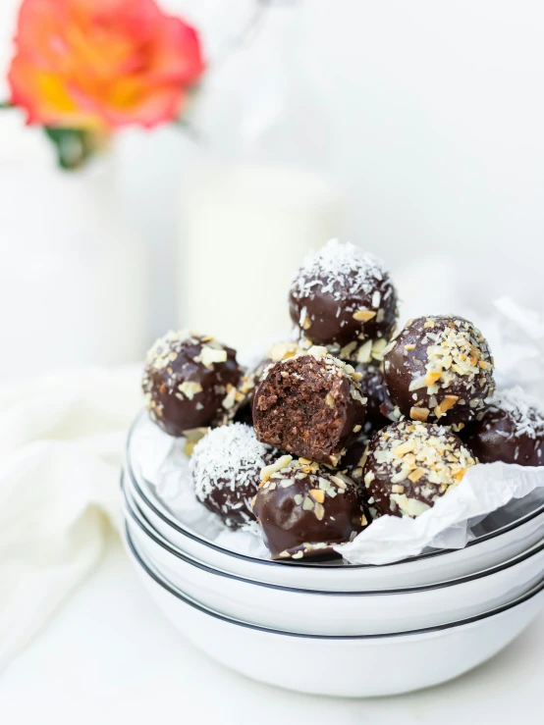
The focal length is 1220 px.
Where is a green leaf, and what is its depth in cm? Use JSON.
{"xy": [71, 145], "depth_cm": 55.1}
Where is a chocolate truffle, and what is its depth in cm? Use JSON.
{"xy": [343, 301], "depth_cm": 35.2}
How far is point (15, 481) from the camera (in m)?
0.40
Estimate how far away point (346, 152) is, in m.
0.66
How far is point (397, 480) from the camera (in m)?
0.32
